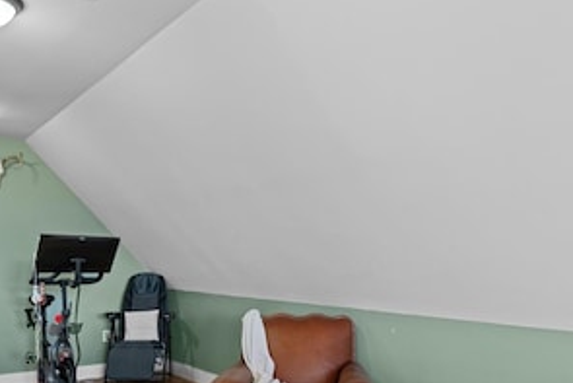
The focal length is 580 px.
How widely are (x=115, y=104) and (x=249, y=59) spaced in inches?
62.2

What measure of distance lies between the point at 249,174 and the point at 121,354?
106 inches

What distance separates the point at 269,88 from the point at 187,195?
65.7 inches

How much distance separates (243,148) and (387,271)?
1.14m

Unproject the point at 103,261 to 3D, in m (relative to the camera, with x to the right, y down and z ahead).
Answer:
(-1.52, 0.60, 4.85)

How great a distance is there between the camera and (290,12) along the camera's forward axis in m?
2.64

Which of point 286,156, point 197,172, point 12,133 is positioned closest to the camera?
point 286,156

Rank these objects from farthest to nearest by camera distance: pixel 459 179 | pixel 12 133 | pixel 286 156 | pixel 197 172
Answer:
pixel 12 133, pixel 197 172, pixel 286 156, pixel 459 179

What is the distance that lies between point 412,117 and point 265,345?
1706 millimetres

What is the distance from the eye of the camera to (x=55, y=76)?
13.4ft

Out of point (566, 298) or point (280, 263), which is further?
point (280, 263)

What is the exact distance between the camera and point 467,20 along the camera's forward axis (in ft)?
7.19

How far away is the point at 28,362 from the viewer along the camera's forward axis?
5.74 m

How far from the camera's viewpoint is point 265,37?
2.85m

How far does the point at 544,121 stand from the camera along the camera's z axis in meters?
2.27

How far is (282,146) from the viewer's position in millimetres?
3323

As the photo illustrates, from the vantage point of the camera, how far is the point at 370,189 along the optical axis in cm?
312

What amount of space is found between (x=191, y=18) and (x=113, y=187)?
2.69m

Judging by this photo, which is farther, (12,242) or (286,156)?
(12,242)

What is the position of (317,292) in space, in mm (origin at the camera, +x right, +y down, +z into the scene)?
(228, 752, 4239)

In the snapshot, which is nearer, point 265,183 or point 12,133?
point 265,183

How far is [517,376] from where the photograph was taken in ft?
10.0

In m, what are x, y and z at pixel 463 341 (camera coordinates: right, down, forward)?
(1.04, 0.88, 3.34)
